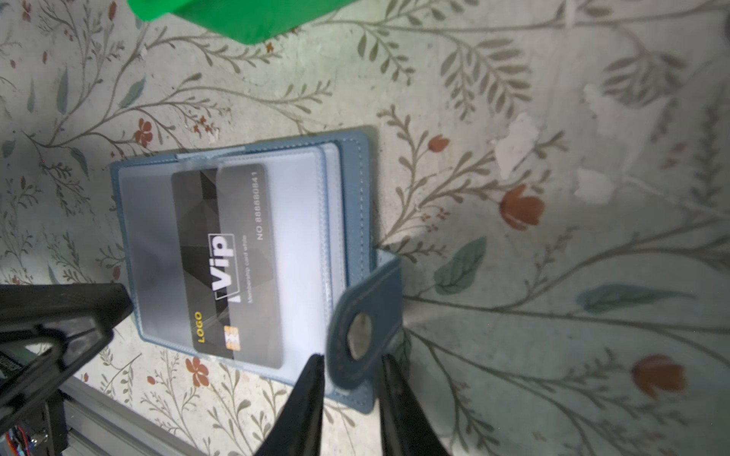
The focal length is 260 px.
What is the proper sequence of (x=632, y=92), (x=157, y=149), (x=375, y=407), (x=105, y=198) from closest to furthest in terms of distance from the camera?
1. (x=632, y=92)
2. (x=375, y=407)
3. (x=157, y=149)
4. (x=105, y=198)

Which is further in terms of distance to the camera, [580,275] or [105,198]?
[105,198]

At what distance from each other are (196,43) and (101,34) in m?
0.082

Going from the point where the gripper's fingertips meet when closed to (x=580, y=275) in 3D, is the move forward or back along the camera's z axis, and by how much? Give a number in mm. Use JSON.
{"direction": "back", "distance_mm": 17}

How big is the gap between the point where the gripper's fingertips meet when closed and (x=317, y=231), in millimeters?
49

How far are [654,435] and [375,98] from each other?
13.0 cm

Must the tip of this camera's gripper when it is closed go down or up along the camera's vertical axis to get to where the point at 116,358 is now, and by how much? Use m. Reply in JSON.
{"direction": "down", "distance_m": 0.041}

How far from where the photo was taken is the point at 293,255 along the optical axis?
10.4 centimetres

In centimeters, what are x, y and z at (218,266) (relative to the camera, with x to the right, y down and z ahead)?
(-6.3, 1.9, 11.9)

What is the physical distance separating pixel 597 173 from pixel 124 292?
0.191 m

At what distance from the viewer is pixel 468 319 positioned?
0.090 metres

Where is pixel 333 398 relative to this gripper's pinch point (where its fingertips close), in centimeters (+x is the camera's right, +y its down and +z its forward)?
(-0.7, 2.1, 1.7)

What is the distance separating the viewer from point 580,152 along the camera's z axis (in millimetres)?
74

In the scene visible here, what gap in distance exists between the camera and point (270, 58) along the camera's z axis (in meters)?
0.109

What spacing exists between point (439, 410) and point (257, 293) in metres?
0.086

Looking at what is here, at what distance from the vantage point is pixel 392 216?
3.80 inches

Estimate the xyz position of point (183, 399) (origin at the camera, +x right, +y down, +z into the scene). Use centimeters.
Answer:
(-10.4, 10.3, 15.8)

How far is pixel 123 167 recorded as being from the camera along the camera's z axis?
14.1 centimetres

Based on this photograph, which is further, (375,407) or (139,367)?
(139,367)

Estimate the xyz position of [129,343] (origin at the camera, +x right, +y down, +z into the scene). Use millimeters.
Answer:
(-152, 77, 175)

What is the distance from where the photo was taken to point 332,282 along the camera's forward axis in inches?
3.92

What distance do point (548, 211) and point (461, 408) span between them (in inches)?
2.84

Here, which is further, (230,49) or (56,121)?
(56,121)

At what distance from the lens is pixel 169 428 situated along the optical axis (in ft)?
0.549

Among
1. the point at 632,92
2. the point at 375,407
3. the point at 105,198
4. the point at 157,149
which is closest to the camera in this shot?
the point at 632,92

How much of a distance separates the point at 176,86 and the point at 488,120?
0.148m

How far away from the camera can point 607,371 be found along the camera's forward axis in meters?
0.077
